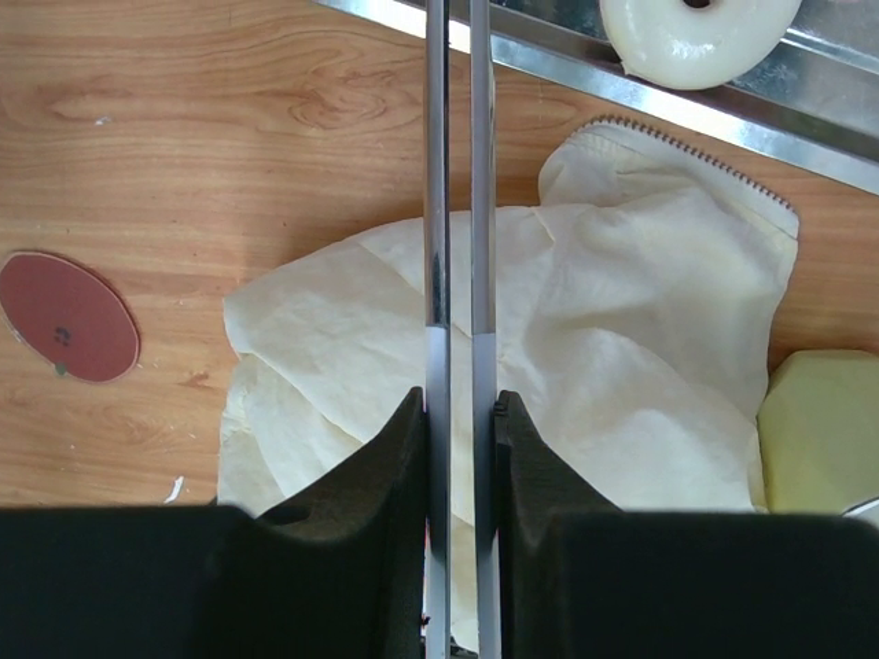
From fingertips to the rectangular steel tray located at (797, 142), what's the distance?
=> My estimate: 182 mm.
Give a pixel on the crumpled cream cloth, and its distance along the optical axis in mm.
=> (576, 357), 232 mm
